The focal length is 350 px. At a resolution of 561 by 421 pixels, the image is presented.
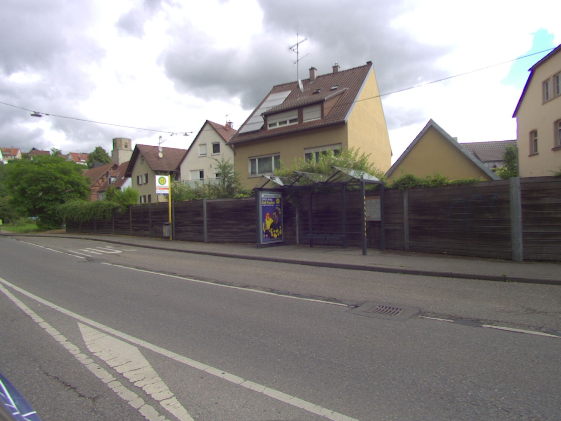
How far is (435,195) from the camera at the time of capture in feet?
34.3

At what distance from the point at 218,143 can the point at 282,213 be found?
23933 millimetres

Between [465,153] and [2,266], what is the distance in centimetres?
2094

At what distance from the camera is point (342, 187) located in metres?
13.0

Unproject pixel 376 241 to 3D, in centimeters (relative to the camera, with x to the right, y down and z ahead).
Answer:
(334, 103, 1217)

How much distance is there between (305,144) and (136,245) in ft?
39.7

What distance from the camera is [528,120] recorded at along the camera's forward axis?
82.5 ft

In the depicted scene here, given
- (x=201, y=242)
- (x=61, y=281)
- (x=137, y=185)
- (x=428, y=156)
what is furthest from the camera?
(x=137, y=185)

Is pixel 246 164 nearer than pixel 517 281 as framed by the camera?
No

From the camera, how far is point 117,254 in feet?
50.5

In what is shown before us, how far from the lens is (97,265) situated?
489 inches

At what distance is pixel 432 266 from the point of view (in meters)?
8.60

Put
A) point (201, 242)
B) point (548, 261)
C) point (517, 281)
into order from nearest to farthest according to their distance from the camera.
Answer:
point (517, 281), point (548, 261), point (201, 242)

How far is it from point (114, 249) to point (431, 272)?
1517 cm

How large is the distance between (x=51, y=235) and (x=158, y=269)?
26.5 meters

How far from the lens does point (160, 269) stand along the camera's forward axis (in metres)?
10.9

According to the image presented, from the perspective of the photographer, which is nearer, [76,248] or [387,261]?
[387,261]

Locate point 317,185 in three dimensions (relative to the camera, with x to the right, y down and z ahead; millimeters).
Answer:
(1377, -930, 13200)

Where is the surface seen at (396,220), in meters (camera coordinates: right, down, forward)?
(3.80, 0.30, 11.53)

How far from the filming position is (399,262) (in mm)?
9405

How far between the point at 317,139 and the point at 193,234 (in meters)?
10.3

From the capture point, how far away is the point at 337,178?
481 inches

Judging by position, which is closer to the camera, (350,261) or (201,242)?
(350,261)
